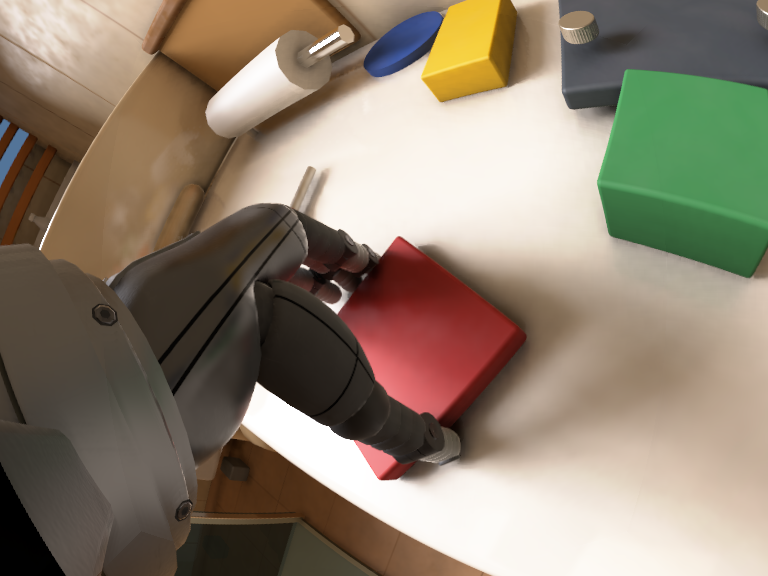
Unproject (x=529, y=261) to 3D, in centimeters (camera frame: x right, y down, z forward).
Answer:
(5.9, -1.1, 13.8)

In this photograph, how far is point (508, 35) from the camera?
18.7 cm

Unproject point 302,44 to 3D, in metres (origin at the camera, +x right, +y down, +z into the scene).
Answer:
(-0.080, -0.240, 0.292)

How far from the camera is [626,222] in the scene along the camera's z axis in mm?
102

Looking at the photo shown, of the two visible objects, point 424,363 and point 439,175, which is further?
point 439,175

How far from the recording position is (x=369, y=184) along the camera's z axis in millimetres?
227

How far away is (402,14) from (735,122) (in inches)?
13.24

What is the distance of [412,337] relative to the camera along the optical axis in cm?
14.4

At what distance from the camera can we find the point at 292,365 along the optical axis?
0.075 metres

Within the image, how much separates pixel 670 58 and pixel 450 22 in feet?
0.533

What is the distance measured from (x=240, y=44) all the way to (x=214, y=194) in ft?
0.700

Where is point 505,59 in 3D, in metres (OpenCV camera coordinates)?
(0.074, -0.140, 0.181)

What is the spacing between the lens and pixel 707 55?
3.35 inches

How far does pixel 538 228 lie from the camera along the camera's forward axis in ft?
0.461

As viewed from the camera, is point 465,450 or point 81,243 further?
point 81,243

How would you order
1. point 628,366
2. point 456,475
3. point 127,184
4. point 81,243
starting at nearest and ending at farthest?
1. point 628,366
2. point 456,475
3. point 81,243
4. point 127,184

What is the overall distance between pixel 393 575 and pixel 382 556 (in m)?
0.076

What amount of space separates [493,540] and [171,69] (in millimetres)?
642

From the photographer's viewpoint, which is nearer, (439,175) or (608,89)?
(608,89)

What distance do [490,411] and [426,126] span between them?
17.5 centimetres

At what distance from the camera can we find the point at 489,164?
170 mm

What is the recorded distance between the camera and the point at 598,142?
0.440ft

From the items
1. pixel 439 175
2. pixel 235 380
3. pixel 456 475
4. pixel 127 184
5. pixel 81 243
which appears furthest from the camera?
pixel 127 184
